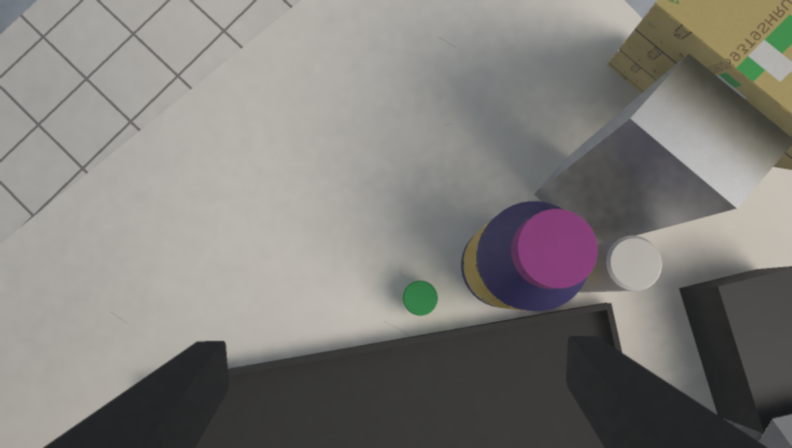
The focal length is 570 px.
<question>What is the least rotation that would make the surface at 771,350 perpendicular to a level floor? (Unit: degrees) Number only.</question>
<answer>90</answer>
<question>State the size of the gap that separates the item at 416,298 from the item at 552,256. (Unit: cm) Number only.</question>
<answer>1.8</answer>
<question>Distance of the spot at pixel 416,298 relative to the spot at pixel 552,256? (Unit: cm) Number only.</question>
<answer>11.0</answer>
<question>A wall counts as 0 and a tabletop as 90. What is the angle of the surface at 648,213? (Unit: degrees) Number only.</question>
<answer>0</answer>
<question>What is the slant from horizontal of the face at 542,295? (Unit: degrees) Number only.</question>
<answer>64</answer>
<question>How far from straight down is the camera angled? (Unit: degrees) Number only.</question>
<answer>7</answer>
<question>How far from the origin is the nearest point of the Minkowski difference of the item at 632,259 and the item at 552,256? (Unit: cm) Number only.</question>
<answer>0.8</answer>
